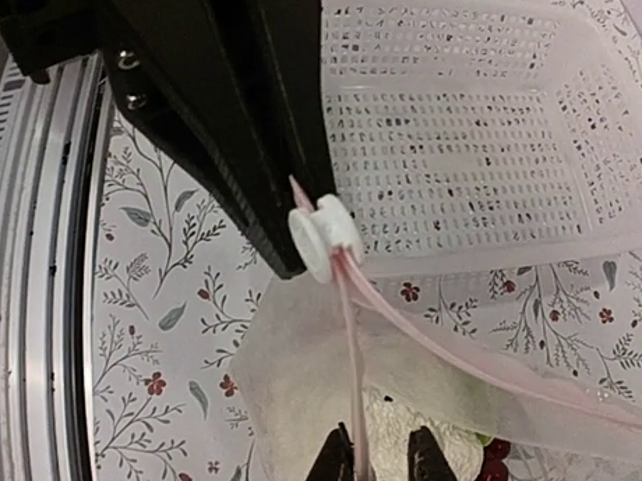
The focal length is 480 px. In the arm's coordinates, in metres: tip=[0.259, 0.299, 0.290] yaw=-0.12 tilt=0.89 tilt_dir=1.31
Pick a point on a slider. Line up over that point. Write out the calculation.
Slider: pixel (320, 236)
Where the gripper would land: (317, 419)
Error right in the picture ≈ -0.014 m
Error up in the picture ≈ 0.041 m
Picture right, in the arm's axes = (cos(yaw), sin(yaw)) = (cos(-0.12), sin(-0.12)) = (0.993, -0.120)
Picture up, in the arm's axes = (-sin(yaw), cos(yaw)) = (0.120, 0.993)
Move = error right × picture right + error up × picture up = -0.014 × (0.993, -0.120) + 0.041 × (0.120, 0.993) = (-0.009, 0.042) m
Target = tip + move = (0.259, 0.299) + (-0.009, 0.042) = (0.250, 0.341) m
Length of the move = √((-0.009)² + 0.042²) = 0.043 m
Lined up before moving (within 0.02 m)? 0.043 ≥ 0.02, so no
